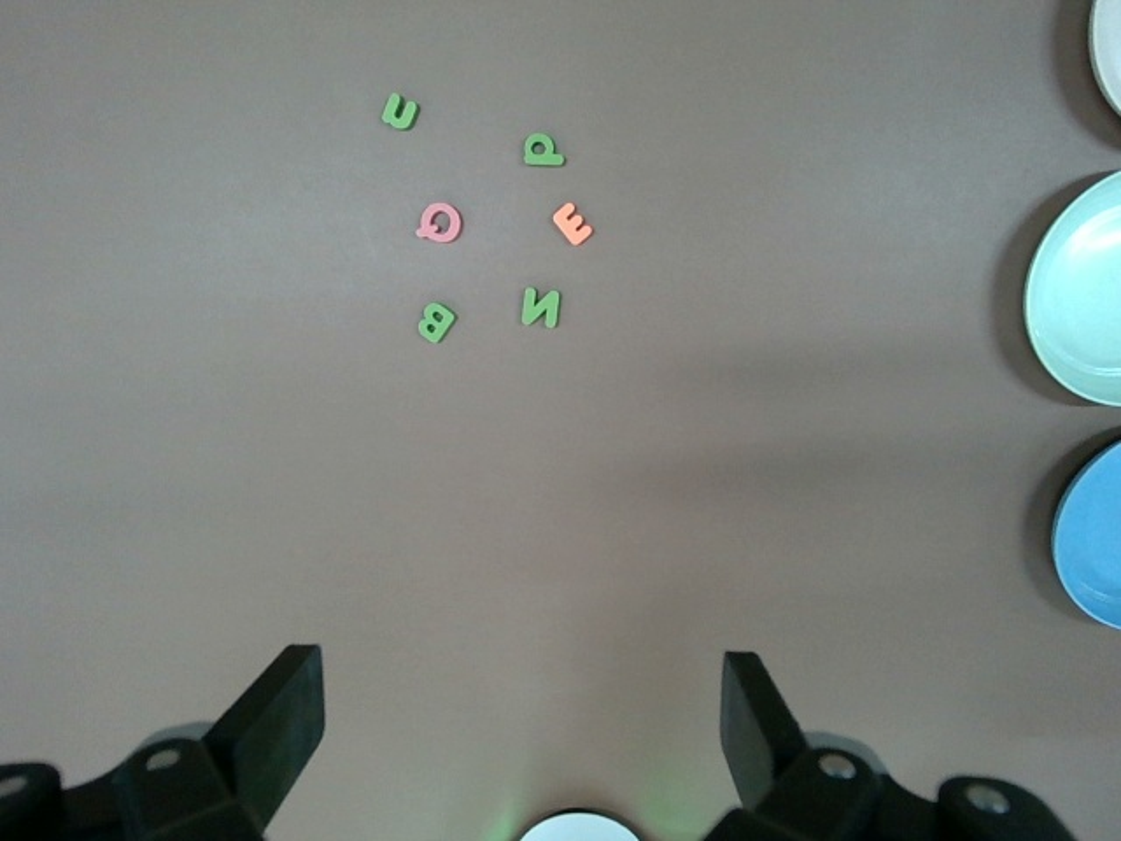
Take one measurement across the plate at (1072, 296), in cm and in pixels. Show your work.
Actual size: about 15.6 cm
Edges: (1072, 202), (1072, 391)
Apparent size = 391 - 202 = 189 px
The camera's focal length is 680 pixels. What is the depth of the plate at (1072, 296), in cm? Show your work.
Distance from the camera = focal length * actual size / apparent size = 680 * 15.6 / 189 = 56.1 cm
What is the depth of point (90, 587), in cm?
65.6
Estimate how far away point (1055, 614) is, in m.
0.640
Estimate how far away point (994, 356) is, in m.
0.591
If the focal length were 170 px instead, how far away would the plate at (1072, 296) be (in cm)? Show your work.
Distance from the camera = focal length * actual size / apparent size = 170 * 15.6 / 189 = 14.0 cm
